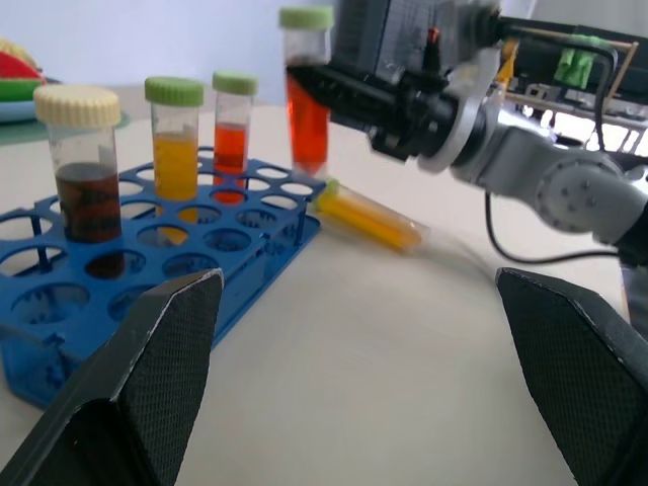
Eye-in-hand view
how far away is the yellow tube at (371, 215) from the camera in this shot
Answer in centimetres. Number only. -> 36.6
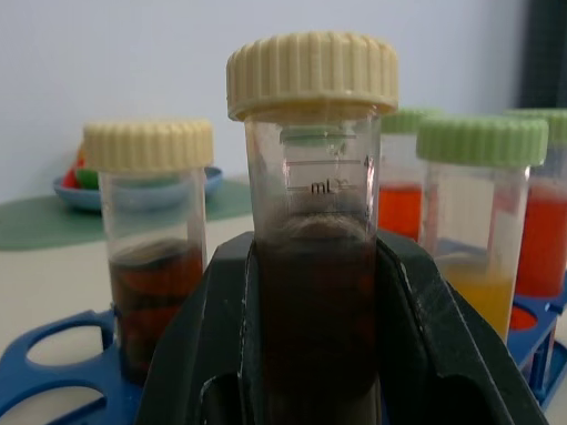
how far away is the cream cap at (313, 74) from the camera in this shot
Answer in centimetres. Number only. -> 7.3
